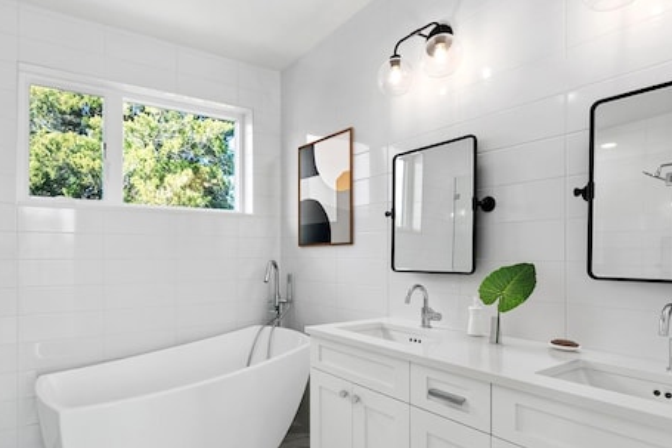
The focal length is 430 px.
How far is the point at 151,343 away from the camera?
2662 mm

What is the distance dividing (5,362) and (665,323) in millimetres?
2918

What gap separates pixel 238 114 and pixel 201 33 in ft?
2.12

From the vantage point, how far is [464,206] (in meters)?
1.99

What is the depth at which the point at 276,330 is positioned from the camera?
2.95m

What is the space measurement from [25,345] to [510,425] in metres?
2.46

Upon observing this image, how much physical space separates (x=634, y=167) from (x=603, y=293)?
42cm

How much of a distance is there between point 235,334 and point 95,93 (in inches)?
72.5

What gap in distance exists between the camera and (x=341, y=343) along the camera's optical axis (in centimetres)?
180

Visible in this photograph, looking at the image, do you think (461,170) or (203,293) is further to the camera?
(203,293)

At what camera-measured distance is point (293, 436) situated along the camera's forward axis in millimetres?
2752

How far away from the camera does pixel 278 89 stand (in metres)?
3.43

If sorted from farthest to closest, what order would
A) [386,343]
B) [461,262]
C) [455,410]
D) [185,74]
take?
[185,74], [461,262], [386,343], [455,410]

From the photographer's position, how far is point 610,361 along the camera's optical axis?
4.66 ft

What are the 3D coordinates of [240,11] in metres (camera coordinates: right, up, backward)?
(-0.58, 1.25, -2.60)

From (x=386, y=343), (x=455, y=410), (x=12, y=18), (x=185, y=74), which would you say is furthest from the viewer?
(x=185, y=74)

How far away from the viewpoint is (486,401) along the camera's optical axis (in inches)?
49.9

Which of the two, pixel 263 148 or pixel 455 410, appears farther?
pixel 263 148

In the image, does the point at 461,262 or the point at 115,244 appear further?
the point at 115,244

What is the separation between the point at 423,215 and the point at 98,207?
1.93m

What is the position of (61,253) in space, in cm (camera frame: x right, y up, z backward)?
(-163, -17, -238)

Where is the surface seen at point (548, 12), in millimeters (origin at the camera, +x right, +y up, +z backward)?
(791, 792, -1807)

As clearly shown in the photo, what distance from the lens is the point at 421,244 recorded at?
7.14ft
